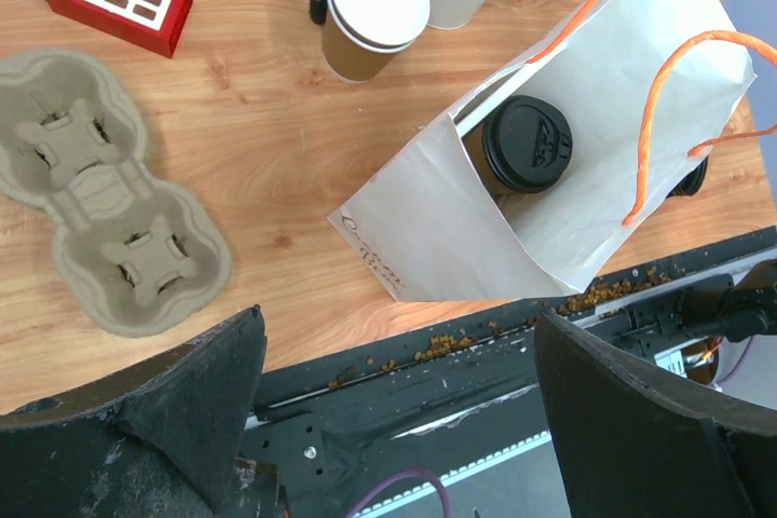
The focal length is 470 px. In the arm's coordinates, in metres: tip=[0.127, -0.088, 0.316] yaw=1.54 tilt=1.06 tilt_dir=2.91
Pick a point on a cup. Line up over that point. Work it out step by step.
Cup: at (373, 27)
Spot straight below the gripper: (284, 323)
Offset right in the picture ≈ 0.048 m
Offset up in the picture ≈ 0.246 m
Picture right, in the arm's axes = (cos(yaw), sin(yaw)) = (cos(1.54), sin(1.54)) = (0.031, 1.000)
Picture up, in the arm's axes = (-sin(yaw), cos(yaw)) = (-1.000, 0.031)
Move = offset right × picture right + offset up × picture up = 0.048 × (0.031, 1.000) + 0.246 × (-1.000, 0.031) = (-0.245, 0.056) m
Target = tip + move = (0.127, -0.088) + (-0.245, 0.056) = (-0.118, -0.032) m
Distance to move = √((-0.245)² + 0.056²) = 0.251 m
Already lined up (within 0.02 m)? 0.251 ≥ 0.02, so no
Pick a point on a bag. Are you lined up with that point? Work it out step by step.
Bag: at (447, 247)
Spot straight below the gripper: (284, 323)
Offset right in the picture ≈ 0.081 m
Offset up in the picture ≈ 0.050 m
Picture right, in the arm's axes = (cos(yaw), sin(yaw)) = (cos(1.54), sin(1.54)) = (0.031, 1.000)
Picture up, in the arm's axes = (-sin(yaw), cos(yaw)) = (-1.000, 0.031)
Move = offset right × picture right + offset up × picture up = 0.081 × (0.031, 1.000) + 0.050 × (-1.000, 0.031) = (-0.047, 0.083) m
Target = tip + move = (0.127, -0.088) + (-0.047, 0.083) = (0.080, -0.005) m
Distance to move = √((-0.047)² + 0.083²) = 0.095 m
Lined up (within 0.02 m)? 0.095 ≥ 0.02, so no
